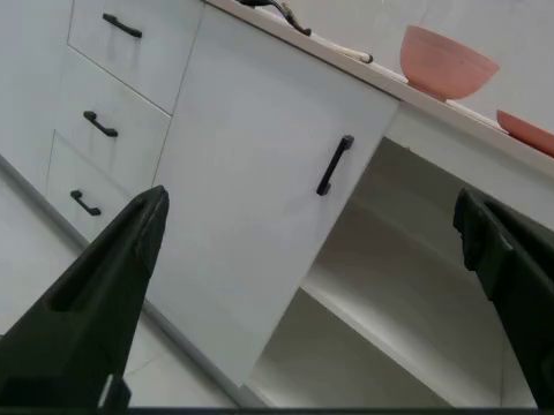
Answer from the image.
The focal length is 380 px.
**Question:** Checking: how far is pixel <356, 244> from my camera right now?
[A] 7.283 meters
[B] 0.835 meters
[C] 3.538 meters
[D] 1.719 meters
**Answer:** B

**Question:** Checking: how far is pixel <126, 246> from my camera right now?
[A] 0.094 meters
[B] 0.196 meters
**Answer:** A

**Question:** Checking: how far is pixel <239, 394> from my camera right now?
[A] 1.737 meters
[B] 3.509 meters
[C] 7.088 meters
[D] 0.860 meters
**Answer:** D

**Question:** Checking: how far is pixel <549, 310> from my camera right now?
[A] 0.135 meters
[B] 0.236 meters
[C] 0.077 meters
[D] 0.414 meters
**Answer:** C

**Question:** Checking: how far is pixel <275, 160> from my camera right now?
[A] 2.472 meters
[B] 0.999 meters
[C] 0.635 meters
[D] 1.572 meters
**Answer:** C

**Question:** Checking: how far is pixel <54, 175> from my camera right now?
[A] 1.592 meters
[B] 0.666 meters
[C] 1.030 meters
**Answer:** C

